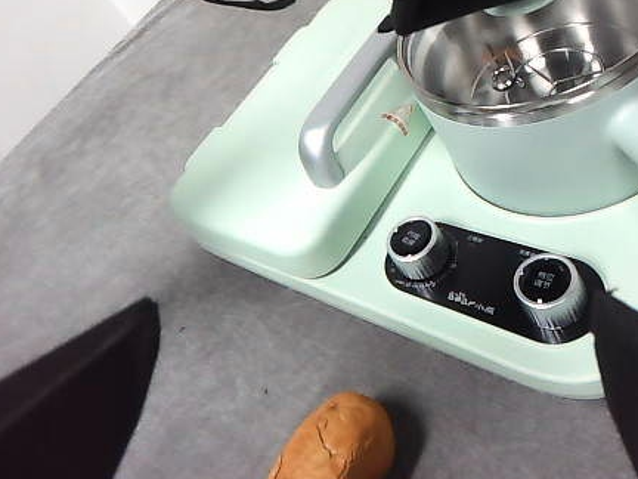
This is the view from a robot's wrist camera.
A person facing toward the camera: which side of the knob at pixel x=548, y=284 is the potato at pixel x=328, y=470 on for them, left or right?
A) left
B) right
B) right
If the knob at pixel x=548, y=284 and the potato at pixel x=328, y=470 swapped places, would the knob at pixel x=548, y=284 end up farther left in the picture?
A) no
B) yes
B) yes
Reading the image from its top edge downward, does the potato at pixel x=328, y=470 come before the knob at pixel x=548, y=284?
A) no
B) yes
A) no
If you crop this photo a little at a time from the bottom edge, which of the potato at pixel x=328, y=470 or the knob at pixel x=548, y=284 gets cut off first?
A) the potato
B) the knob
A) the potato
